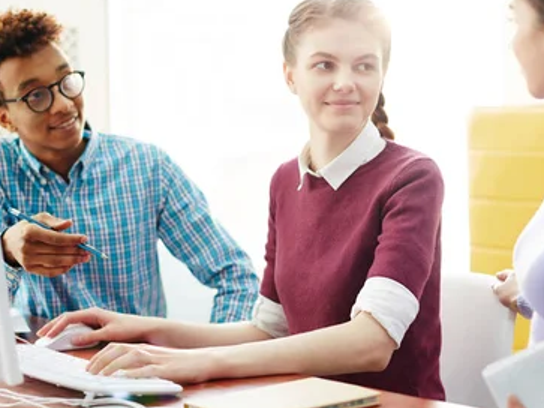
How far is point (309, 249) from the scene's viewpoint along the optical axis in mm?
1894

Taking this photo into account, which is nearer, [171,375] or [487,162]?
[171,375]

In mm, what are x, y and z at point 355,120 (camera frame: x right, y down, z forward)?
(152, -150, 1874)

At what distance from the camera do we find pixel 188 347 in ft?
6.38

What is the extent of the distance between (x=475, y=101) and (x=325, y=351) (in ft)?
6.14

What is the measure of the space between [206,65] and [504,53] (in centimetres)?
133

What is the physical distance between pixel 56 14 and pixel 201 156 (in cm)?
91

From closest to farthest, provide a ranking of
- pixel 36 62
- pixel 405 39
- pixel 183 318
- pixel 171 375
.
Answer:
pixel 171 375, pixel 36 62, pixel 183 318, pixel 405 39

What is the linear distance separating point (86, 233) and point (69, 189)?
12cm

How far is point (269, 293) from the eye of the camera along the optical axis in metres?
2.03

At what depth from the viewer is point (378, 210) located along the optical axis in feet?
5.90

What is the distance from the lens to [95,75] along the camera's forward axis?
3.50 m

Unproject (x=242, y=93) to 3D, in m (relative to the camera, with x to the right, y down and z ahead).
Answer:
(-0.12, -0.44, 4.14)

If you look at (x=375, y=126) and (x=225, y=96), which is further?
(x=225, y=96)

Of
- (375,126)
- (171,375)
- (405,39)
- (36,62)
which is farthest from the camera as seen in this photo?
(405,39)

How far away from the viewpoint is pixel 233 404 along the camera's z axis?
1418 millimetres

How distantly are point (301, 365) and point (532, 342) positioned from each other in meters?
0.40

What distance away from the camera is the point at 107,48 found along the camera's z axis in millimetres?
3502

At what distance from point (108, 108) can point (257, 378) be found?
81.6 inches

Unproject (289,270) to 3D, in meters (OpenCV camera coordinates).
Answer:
(0.03, 0.12, 1.92)

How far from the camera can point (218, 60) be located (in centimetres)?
409

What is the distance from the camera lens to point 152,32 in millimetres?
3945

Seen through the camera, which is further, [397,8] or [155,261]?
[397,8]
